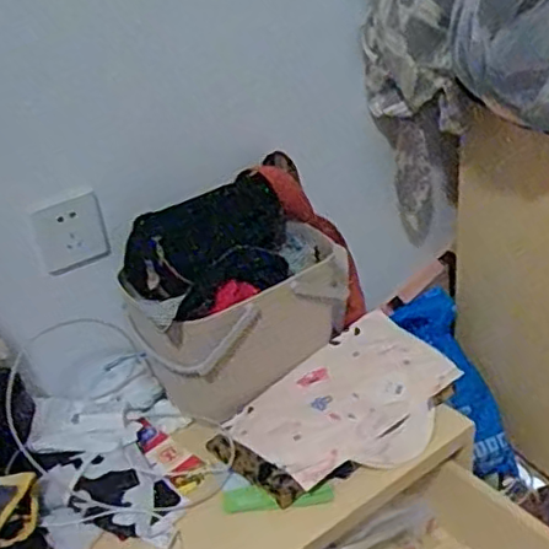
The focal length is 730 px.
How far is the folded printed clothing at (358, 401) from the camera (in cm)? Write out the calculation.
Opposite edges: (280, 468), (436, 349)
Actual size ~ 24.8 cm
Apparent size = sqrt((436 - 280)**2 + (468 - 349)**2) = 196 px
Depth = focal length * actual size / apparent size = 730 * 24.8 / 196 = 92.4 cm
